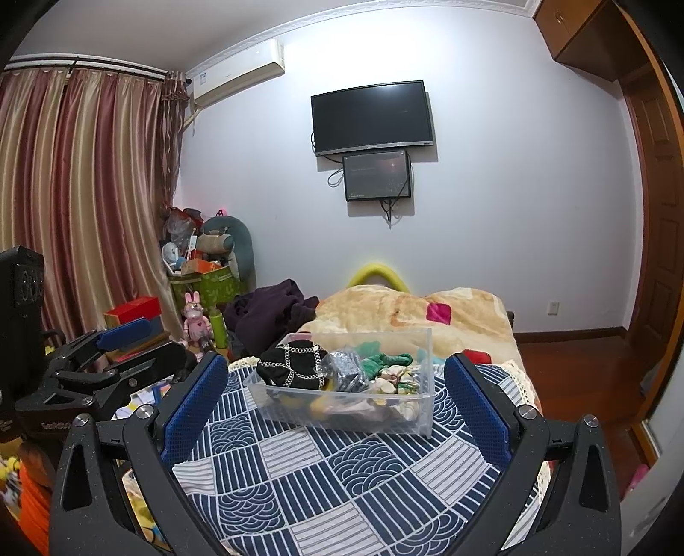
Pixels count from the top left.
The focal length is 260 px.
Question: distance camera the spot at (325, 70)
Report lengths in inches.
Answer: 54 inches

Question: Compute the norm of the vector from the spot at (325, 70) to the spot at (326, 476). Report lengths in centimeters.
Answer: 204 centimeters

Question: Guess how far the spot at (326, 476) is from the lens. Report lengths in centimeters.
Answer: 25 centimeters

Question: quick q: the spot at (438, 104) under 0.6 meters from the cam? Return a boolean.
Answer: False

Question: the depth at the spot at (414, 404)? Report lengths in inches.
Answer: 10 inches

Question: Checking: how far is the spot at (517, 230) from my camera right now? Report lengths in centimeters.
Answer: 132 centimeters

